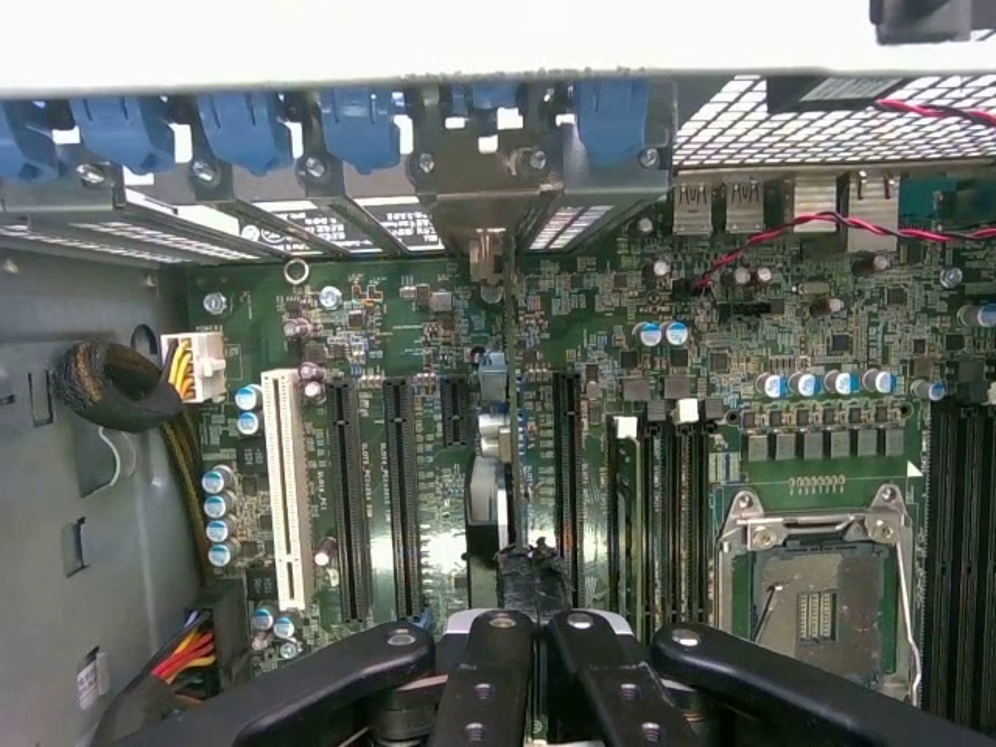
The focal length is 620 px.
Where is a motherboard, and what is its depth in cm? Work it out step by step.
Pixel: (710, 447)
Opposite edges: (202, 429), (933, 460)
Size in pixels = √((933 - 202)² + (460 - 429)²) = 732 px
True size ≈ 27.5 cm
Distance = focal length × true size / size in pixels = 620 × 27.5 / 732 = 23.3 cm
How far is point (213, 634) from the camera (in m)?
0.210
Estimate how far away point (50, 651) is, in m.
0.157
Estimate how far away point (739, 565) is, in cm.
23.3
